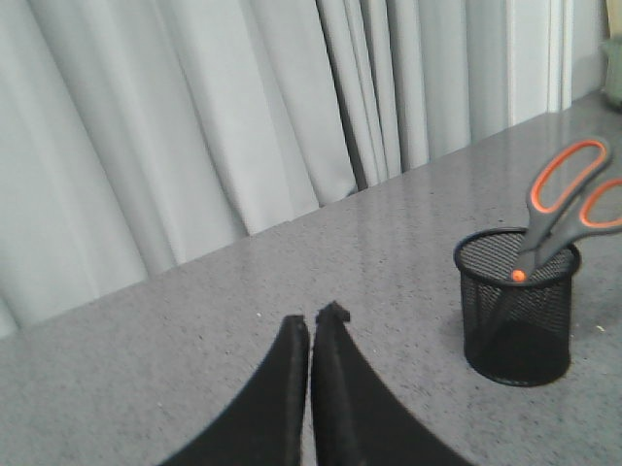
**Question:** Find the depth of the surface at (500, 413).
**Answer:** 35.5 cm

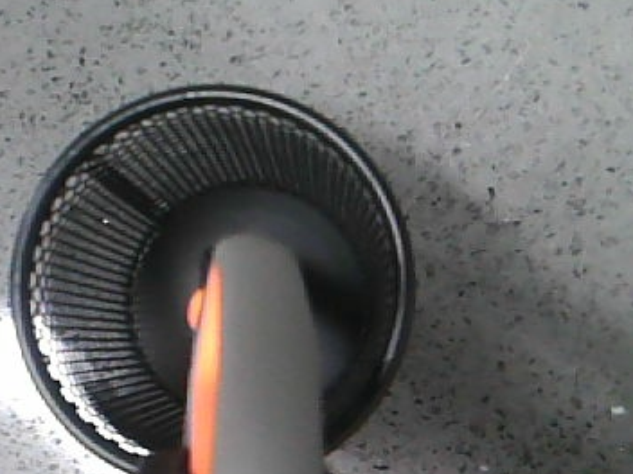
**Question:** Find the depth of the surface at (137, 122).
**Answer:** 19.6 cm

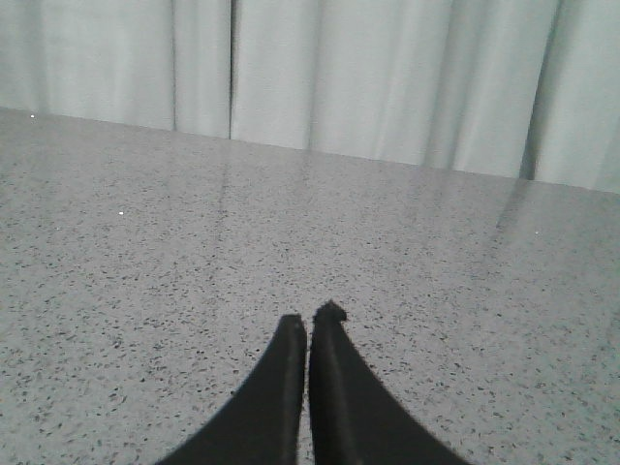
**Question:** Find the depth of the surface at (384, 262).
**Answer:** 36.7 cm

